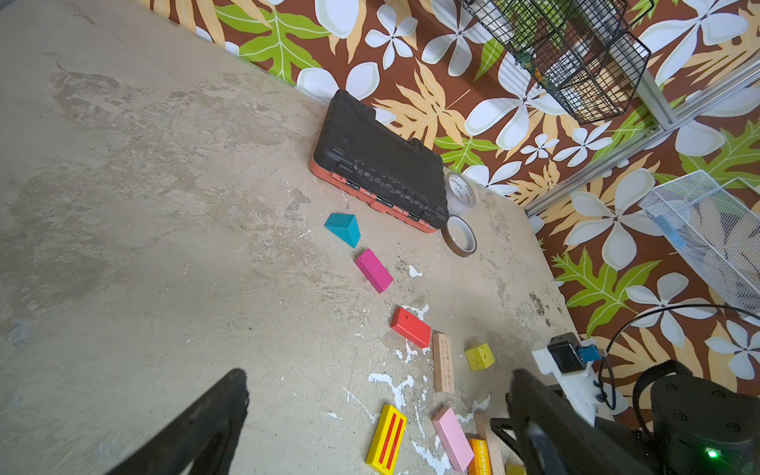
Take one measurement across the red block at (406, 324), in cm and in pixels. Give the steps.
True size ~ 6.5 cm
Endpoints: (393, 316), (429, 339)
Apparent size = sqrt((429 - 393)**2 + (339 - 316)**2) = 43 px
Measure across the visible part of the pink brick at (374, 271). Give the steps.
True size ~ 6.0 cm
Endpoints: (361, 254), (387, 287)
Apparent size = sqrt((387 - 361)**2 + (287 - 254)**2) = 42 px
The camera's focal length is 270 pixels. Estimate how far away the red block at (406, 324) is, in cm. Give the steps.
Distance = focal length * true size / apparent size = 270 * 6.5 / 43 = 40.8 cm
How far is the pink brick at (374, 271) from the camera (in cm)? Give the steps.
Distance = focal length * true size / apparent size = 270 * 6.0 / 42 = 38.6 cm
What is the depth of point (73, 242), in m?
0.240
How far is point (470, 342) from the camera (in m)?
0.459
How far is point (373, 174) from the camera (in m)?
0.433
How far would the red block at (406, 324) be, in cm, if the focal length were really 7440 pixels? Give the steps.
Distance = focal length * true size / apparent size = 7440 * 6.5 / 43 = 1124.7 cm
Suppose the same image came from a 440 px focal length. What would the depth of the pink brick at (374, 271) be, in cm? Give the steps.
Distance = focal length * true size / apparent size = 440 * 6.0 / 42 = 62.9 cm
